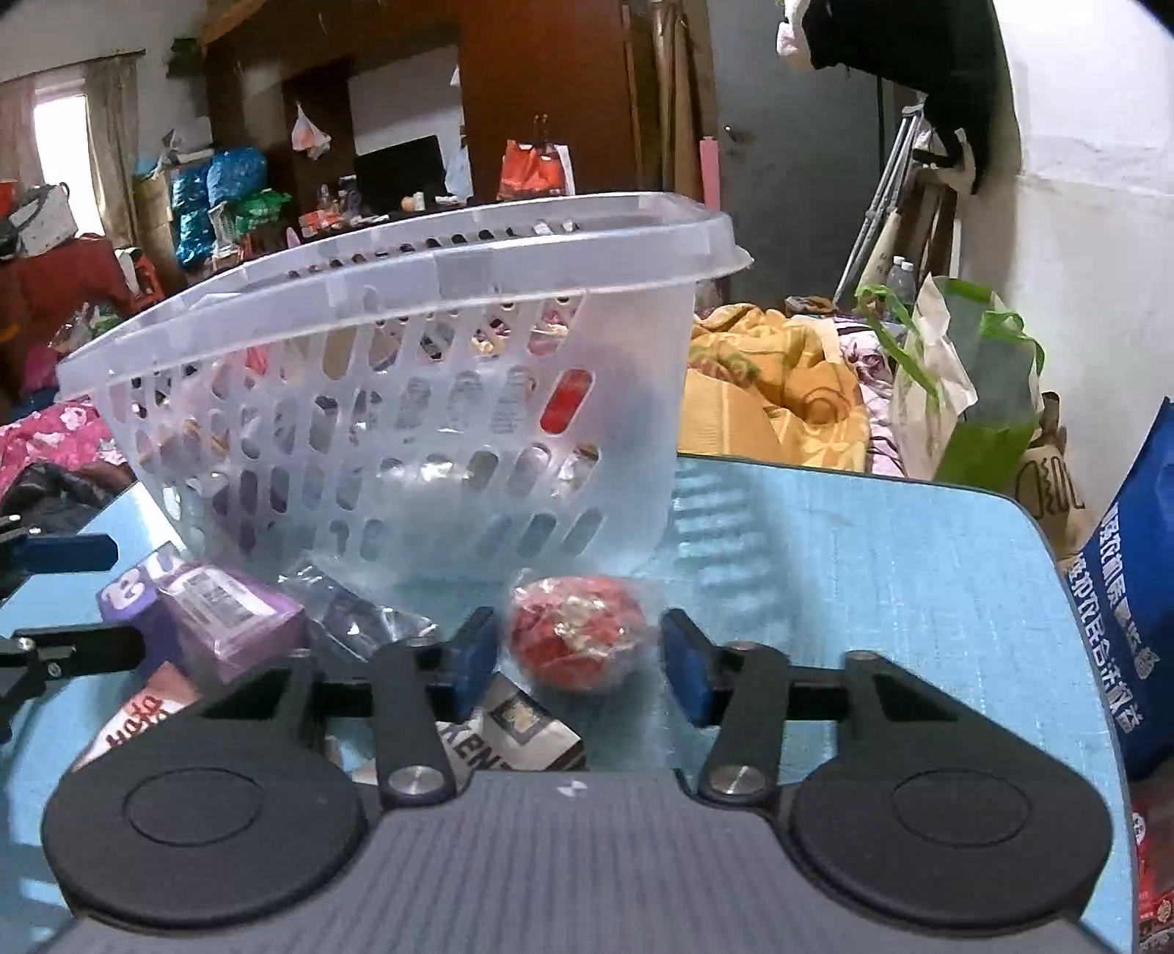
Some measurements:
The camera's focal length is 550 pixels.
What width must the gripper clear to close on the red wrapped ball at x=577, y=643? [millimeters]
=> roughly 34 mm
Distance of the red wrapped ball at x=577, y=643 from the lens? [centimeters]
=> roughly 12.4 cm
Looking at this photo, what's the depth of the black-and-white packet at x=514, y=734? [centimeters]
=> roughly 13.9 cm
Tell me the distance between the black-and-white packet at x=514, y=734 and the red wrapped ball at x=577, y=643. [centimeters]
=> roughly 3.9 cm
